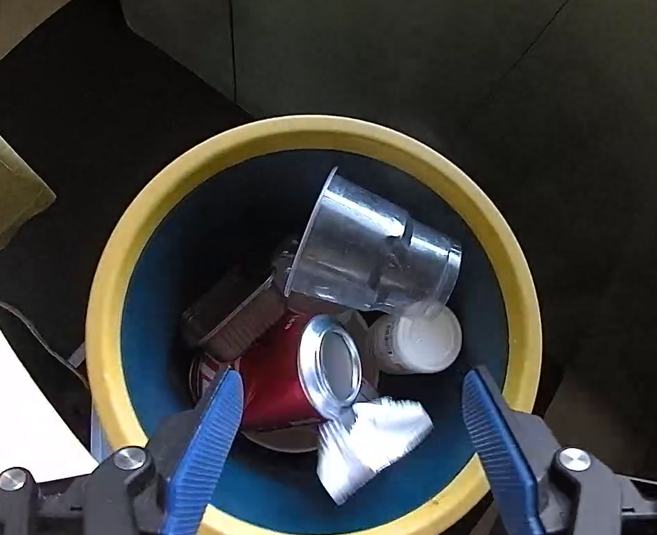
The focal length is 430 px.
What depth would a depth sensor at the camera report for the yellow-rimmed bin at (523, 314)? Answer: 210 mm.
Estimate the distance from the camera to pixel (299, 110). Answer: 725 mm.
Is the separation between pixel (68, 46) and the camera under 410 mm? (yes/no) Answer: No.
